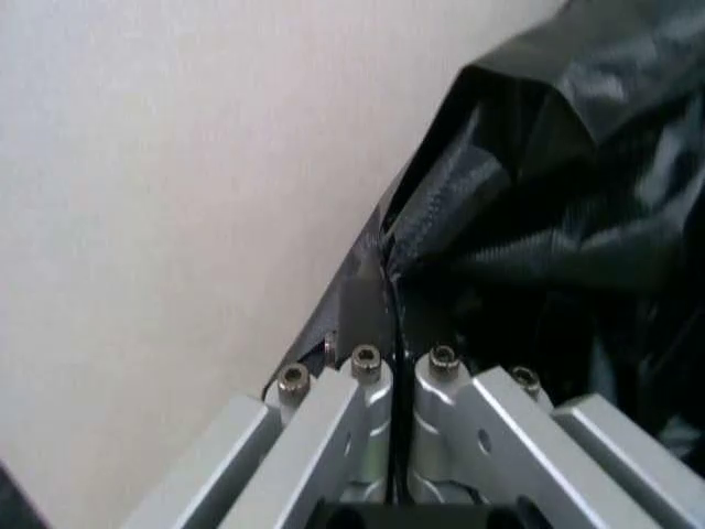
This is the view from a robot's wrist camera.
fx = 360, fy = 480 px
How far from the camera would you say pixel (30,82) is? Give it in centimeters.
Estimated at 20.3 cm.
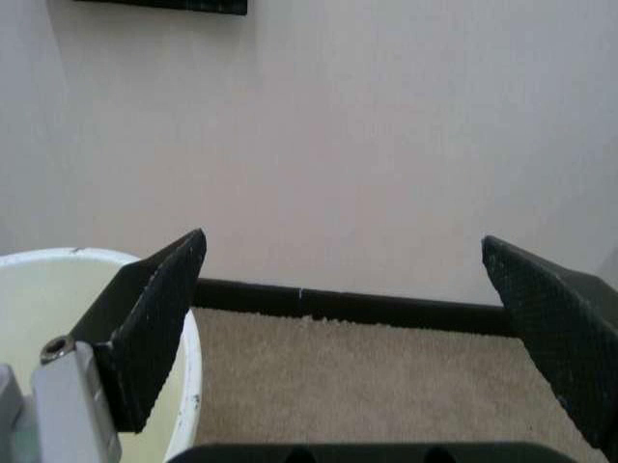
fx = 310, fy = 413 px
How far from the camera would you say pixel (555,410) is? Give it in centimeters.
Estimated at 52.0 cm.
